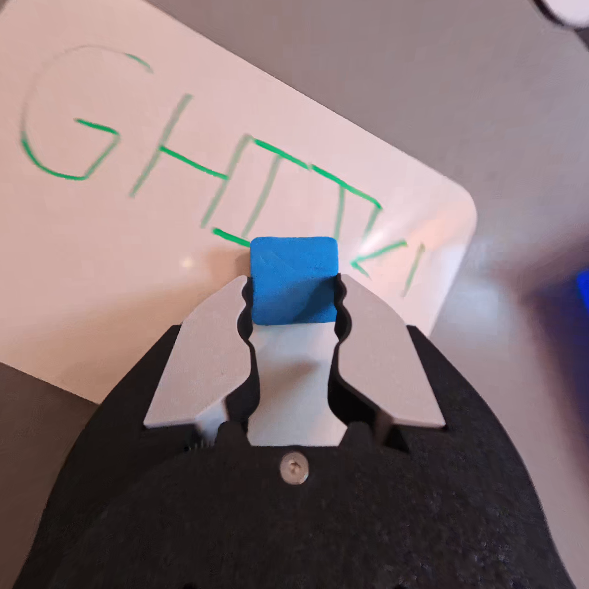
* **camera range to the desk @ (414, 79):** 17.8 cm
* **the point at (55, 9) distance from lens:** 15.0 cm
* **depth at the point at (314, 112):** 16.8 cm
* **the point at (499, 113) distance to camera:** 18.6 cm
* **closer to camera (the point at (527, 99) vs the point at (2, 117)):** The point at (2, 117)
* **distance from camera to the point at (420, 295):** 17.1 cm
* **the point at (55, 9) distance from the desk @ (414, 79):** 23.4 cm
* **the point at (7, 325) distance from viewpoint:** 13.9 cm
